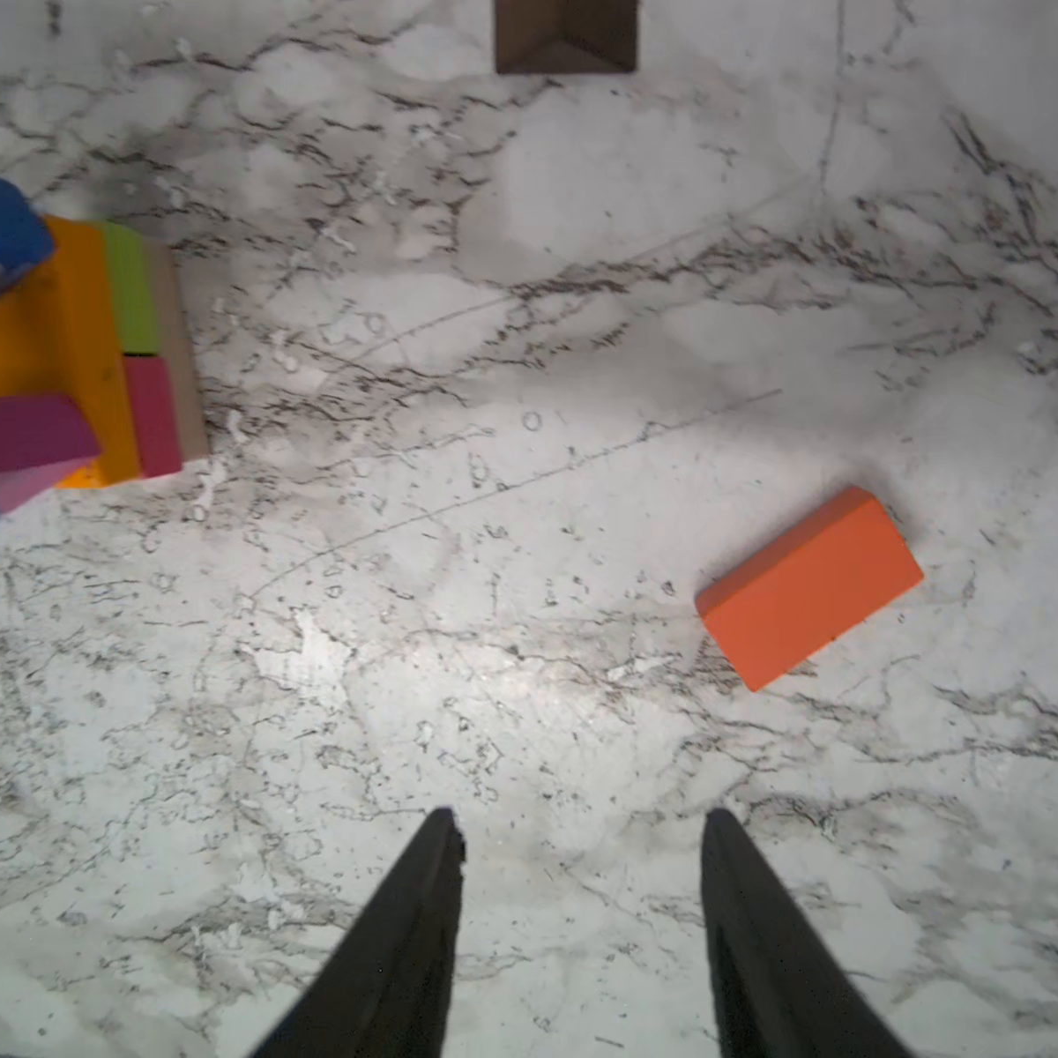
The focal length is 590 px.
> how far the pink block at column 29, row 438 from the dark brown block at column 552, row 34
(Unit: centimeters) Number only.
14.6
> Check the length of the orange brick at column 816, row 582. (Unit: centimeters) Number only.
5.9
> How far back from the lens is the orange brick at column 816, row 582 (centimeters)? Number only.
17.3
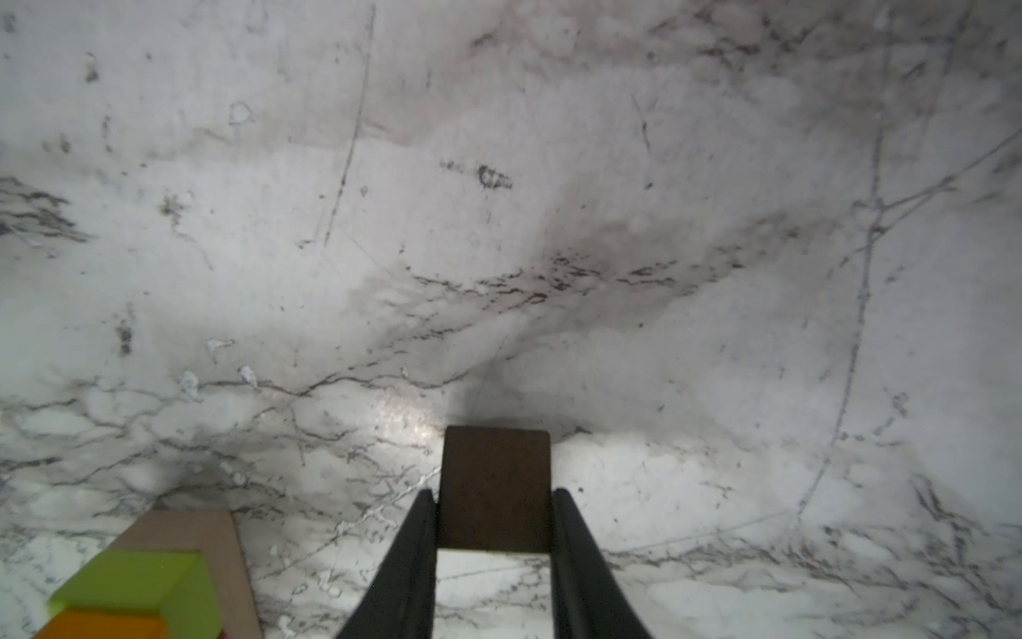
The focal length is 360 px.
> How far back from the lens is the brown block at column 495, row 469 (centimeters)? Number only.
9.5
